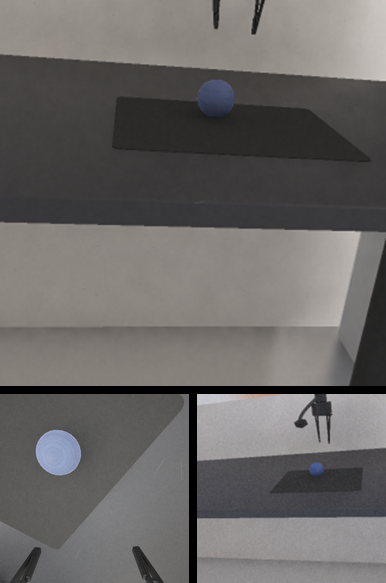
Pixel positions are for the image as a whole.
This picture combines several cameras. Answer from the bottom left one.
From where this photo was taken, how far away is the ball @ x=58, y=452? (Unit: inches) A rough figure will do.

6 in.

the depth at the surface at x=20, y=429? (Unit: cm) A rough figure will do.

18 cm.

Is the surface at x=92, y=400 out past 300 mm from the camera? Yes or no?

No.

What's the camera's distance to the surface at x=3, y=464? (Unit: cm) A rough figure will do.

20 cm.

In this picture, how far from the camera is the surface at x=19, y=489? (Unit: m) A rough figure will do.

0.22 m.

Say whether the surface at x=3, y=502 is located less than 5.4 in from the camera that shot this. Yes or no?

No.

